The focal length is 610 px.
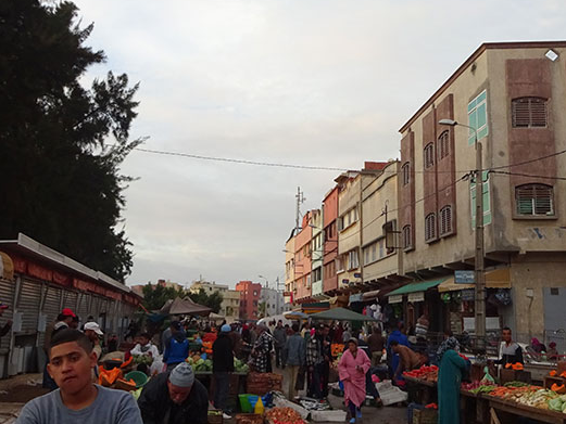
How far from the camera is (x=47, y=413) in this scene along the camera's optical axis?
287cm

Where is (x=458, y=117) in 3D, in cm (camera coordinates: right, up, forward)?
(808, 433, 2758)

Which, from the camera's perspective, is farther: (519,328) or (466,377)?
(519,328)

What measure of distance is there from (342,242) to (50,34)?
1416 inches

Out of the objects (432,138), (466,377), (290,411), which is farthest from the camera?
(432,138)

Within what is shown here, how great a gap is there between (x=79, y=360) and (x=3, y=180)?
18.3 m

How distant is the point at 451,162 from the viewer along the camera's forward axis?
27540mm

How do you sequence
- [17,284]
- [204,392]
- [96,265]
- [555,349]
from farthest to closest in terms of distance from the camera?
[96,265] > [555,349] > [17,284] > [204,392]

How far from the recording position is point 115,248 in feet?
139

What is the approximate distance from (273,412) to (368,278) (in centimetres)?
3251

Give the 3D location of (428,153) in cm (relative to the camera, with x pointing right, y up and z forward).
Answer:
(744, 299, 3083)

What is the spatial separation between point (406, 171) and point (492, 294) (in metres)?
11.3

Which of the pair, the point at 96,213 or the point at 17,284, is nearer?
the point at 17,284

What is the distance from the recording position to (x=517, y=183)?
77.8 ft

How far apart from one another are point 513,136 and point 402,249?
40.4ft

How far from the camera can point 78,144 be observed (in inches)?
934

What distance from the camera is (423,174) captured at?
3148cm

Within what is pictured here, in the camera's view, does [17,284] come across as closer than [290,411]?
No

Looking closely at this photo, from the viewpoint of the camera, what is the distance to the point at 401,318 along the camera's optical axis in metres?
36.8

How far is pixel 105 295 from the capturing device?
3159cm

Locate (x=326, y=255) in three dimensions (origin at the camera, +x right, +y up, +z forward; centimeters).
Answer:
(427, -422, 5954)

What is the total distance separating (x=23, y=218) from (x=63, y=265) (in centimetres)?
354

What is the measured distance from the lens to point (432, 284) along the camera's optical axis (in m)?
28.0
